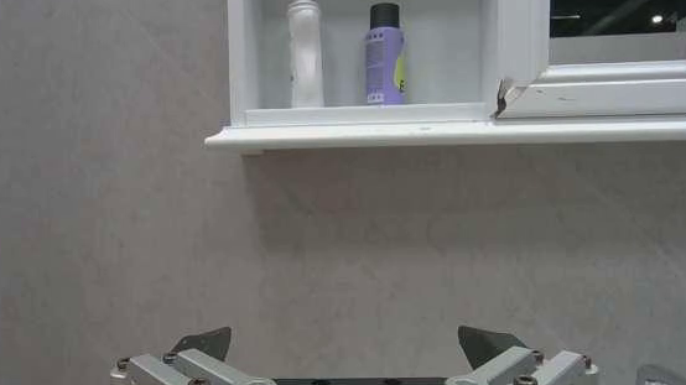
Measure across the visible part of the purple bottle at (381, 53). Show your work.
Real size ≈ 4.2 cm
Edges: (365, 54), (402, 53)
Size in pixels = √((402 - 365)² + (54 - 53)²) = 37 px
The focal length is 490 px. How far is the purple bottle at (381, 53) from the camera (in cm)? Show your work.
Depth = focal length × real size / size in pixels = 490 × 4.2 / 37 = 55.6 cm
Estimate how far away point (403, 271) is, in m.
0.621
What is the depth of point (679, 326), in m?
0.582
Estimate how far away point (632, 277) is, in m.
0.584
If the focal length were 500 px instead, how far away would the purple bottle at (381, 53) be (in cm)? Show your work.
Depth = focal length × real size / size in pixels = 500 × 4.2 / 37 = 56.8 cm
